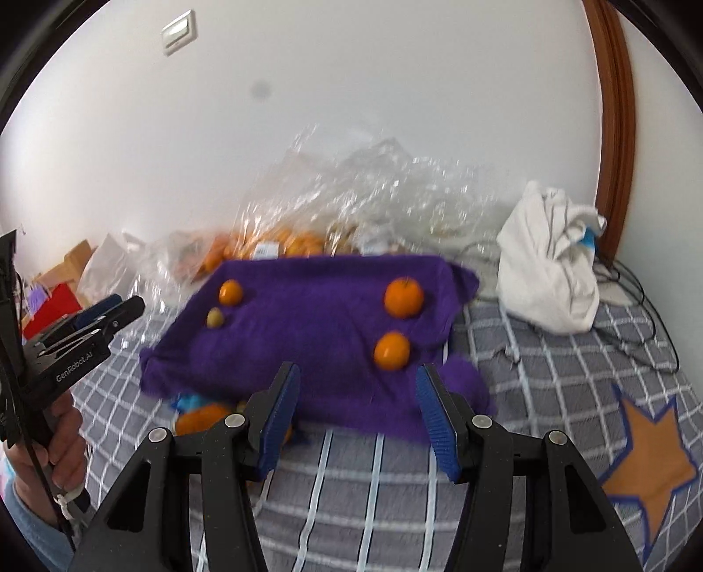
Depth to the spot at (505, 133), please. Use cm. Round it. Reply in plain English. From where the picture was taken, the spot at (505, 133) is about 34 centimetres away.
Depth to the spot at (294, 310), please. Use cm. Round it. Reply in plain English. From where the picture was taken, the spot at (294, 310) is about 33 centimetres away.
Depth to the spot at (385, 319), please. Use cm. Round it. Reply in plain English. From where the picture was taken, the spot at (385, 319) is about 30 centimetres away.
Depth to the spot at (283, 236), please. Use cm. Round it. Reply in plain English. From where the picture was taken, the spot at (283, 236) is about 43 centimetres away.
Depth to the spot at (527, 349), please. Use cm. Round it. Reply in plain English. From where the picture was taken, the spot at (527, 349) is about 23 centimetres away.
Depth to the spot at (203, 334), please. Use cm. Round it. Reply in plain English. From where the picture was taken, the spot at (203, 334) is about 32 centimetres away.
